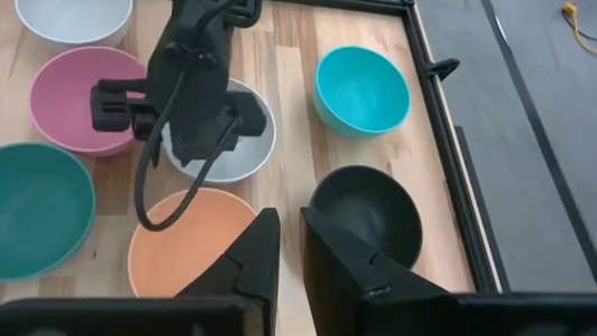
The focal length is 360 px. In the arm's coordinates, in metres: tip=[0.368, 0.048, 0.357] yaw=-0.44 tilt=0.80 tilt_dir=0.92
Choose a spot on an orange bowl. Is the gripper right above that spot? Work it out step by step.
Orange bowl: at (174, 255)
Where the gripper would land: (197, 294)
Offset right in the picture ≈ -0.032 m
Offset up in the picture ≈ 0.044 m
Picture right, in the arm's axes = (cos(yaw), sin(yaw)) = (cos(-0.44), sin(-0.44)) = (0.905, -0.426)
Picture up, in the arm's axes = (-sin(yaw), cos(yaw)) = (0.426, 0.905)
Move = offset right × picture right + offset up × picture up = -0.032 × (0.905, -0.426) + 0.044 × (0.426, 0.905) = (-0.010, 0.053) m
New position = tip + move = (0.368, 0.048) + (-0.010, 0.053) = (0.358, 0.101) m
Distance to move = √((-0.010)² + 0.053²) = 0.054 m
Lined up (within 0.02 m)? 0.054 ≥ 0.02, so no
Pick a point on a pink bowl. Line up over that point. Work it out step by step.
Pink bowl: at (59, 99)
Where the gripper would land: (197, 294)
Offset right in the picture ≈ -0.193 m
Offset up in the picture ≈ 0.229 m
Picture right, in the arm's axes = (cos(yaw), sin(yaw)) = (cos(-0.44), sin(-0.44)) = (0.905, -0.426)
Picture up, in the arm's axes = (-sin(yaw), cos(yaw)) = (0.426, 0.905)
Move = offset right × picture right + offset up × picture up = -0.193 × (0.905, -0.426) + 0.229 × (0.426, 0.905) = (-0.077, 0.289) m
New position = tip + move = (0.368, 0.048) + (-0.077, 0.289) = (0.291, 0.337) m
Distance to move = √((-0.077)² + 0.289²) = 0.299 m
Lined up before moving (within 0.02 m)? 0.299 ≥ 0.02, so no
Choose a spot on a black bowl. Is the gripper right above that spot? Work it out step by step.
Black bowl: at (364, 201)
Where the gripper would land: (197, 294)
Offset right in the picture ≈ 0.223 m
Offset up in the picture ≈ 0.123 m
Picture right, in the arm's axes = (cos(yaw), sin(yaw)) = (cos(-0.44), sin(-0.44)) = (0.905, -0.426)
Picture up, in the arm's axes = (-sin(yaw), cos(yaw)) = (0.426, 0.905)
Move = offset right × picture right + offset up × picture up = 0.223 × (0.905, -0.426) + 0.123 × (0.426, 0.905) = (0.254, 0.016) m
New position = tip + move = (0.368, 0.048) + (0.254, 0.016) = (0.622, 0.064) m
Distance to move = √(0.254² + 0.016²) = 0.255 m
Lined up (within 0.02 m)? 0.255 ≥ 0.02, so no
